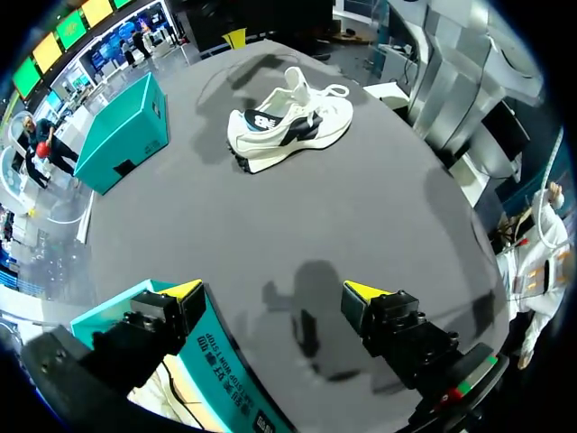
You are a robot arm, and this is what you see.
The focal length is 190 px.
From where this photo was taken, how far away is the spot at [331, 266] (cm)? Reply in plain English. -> Roughly 29.7 cm.
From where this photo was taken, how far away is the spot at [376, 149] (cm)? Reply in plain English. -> Roughly 37.5 cm.
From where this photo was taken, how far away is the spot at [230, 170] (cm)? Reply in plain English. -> Roughly 38.2 cm.
